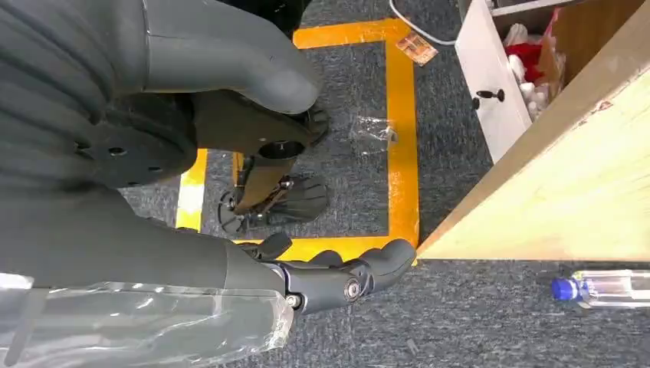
Q: Give me the range from the camera to point (594, 265). Tell me briefly.
A: About 60.8 centimetres from the camera.
Q: In this picture, how far from the camera is point (497, 350)? Tell me briefly.
A: Looks like 58.9 centimetres.
Q: closer to camera: point (548, 44) or point (507, 226)? Tell me briefly.
A: Point (507, 226) is closer.
Q: What's the as-the-crow-flies distance from point (548, 44) to point (443, 332)? Tell me briefly.
A: 53.1 centimetres
Q: Which of these two is further from the camera: point (443, 332), point (176, 142)? Tell me briefly.
A: Point (443, 332), I'd say.
Q: Along the viewing direction, how far away is point (373, 327)? Tell me briefly.
A: Roughly 63.3 centimetres from the viewpoint.
